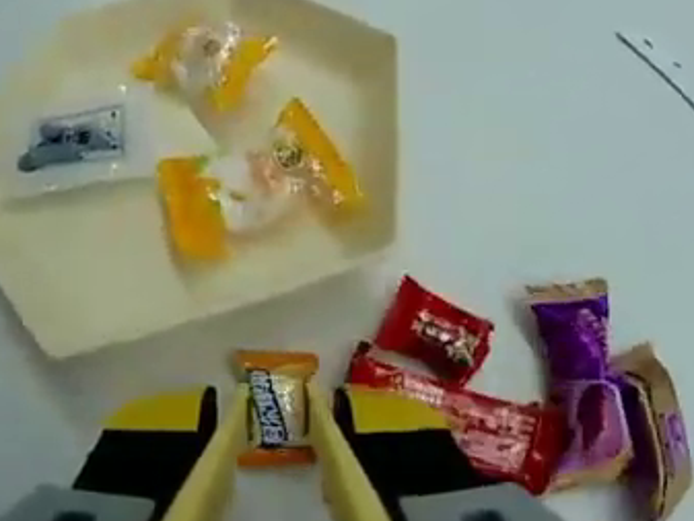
Input: Measure how far the surface at <161, 213> and the surface at <647, 116> are from each other.
Output: Close to 310 mm.
Input: What's the spatial distance between the surface at <118, 419> and the surface at <577, 388>?
Output: Straight line: 148 mm.
Input: How far off is the surface at <118, 419> from whoever took this picture?
Output: Approximately 83 mm.
Input: Is the surface at <161, 213> nearer the camera than the surface at <647, 116> is?
Output: Yes.
Input: The surface at <128, 359> and the surface at <136, 81>: distance?
Output: About 137 mm.
Input: Say the depth of the surface at <136, 81>.
Output: 186 mm, roughly.
